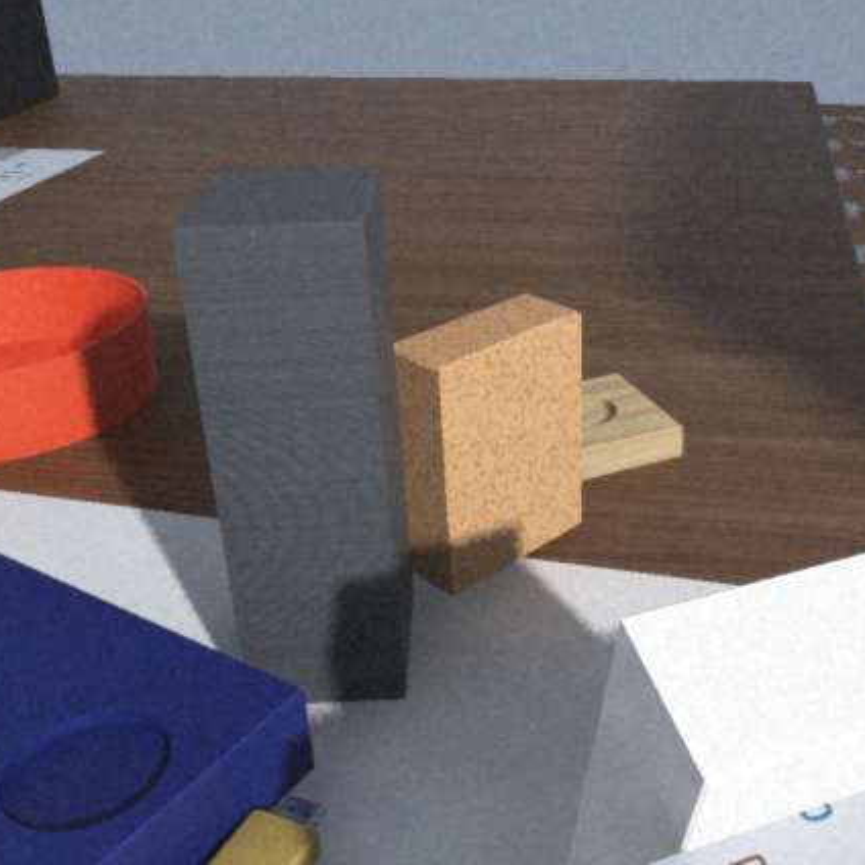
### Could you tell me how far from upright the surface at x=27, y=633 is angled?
90 deg.

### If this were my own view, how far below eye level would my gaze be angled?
28 deg.

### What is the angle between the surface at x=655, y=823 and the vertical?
0 deg.

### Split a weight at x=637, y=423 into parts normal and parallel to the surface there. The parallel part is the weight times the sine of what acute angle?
1 deg.

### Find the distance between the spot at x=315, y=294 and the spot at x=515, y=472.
0.09 meters.

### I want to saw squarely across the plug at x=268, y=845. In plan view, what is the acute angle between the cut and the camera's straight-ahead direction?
62 deg.

